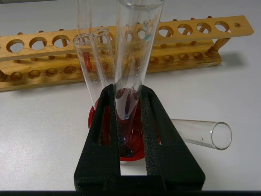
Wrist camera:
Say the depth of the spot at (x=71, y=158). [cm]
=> The depth of the spot at (x=71, y=158) is 24.9 cm.
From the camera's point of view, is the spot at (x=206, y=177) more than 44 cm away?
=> No.
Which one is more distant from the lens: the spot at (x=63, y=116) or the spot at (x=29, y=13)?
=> Of the spot at (x=63, y=116) and the spot at (x=29, y=13), the camera is farther from the spot at (x=29, y=13).
